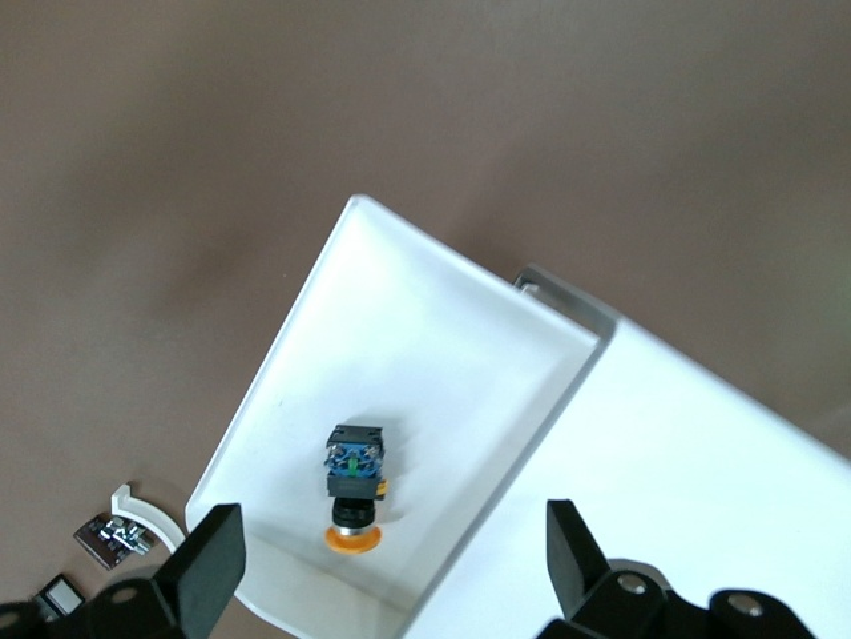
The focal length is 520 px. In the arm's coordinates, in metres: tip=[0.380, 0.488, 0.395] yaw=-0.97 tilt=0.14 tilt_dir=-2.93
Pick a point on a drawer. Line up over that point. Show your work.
Drawer: pixel (399, 360)
Where the gripper would land: (423, 344)
Offset right in the picture ≈ -0.017 m
Offset up in the picture ≈ -0.010 m
Picture right, in the arm's axes = (cos(yaw), sin(yaw)) = (cos(-0.97), sin(-0.97)) = (0.565, -0.825)
Picture up, in the arm's axes = (-sin(yaw), cos(yaw)) = (0.825, 0.565)
Move = offset right · picture right + offset up · picture up = -0.017 · (0.565, -0.825) + (-0.010) · (0.825, 0.565) = (-0.018, 0.008) m
Target = tip + move = (0.380, 0.488) + (-0.018, 0.008) = (0.362, 0.496) m
Length of the move = √((-0.018)² + 0.008²) = 0.01970 m
Lined up to begin with (within 0.02 m)? 0.01970 < 0.02, so yes
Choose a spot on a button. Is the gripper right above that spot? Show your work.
Button: pixel (354, 486)
Where the gripper would land: (423, 344)
Offset right in the picture ≈ -0.046 m
Offset up in the picture ≈ -0.086 m
Picture right, in the arm's axes = (cos(yaw), sin(yaw)) = (cos(-0.97), sin(-0.97)) = (0.565, -0.825)
Picture up, in the arm's axes = (-sin(yaw), cos(yaw)) = (0.825, 0.565)
Move = offset right · picture right + offset up · picture up = -0.046 · (0.565, -0.825) + (-0.086) · (0.825, 0.565) = (-0.097, -0.011) m
Target = tip + move = (0.380, 0.488) + (-0.097, -0.011) = (0.283, 0.477) m
Length of the move = √((-0.097)² + (-0.011)²) = 0.098 m
Lined up (within 0.02 m)? 0.098 ≥ 0.02, so no
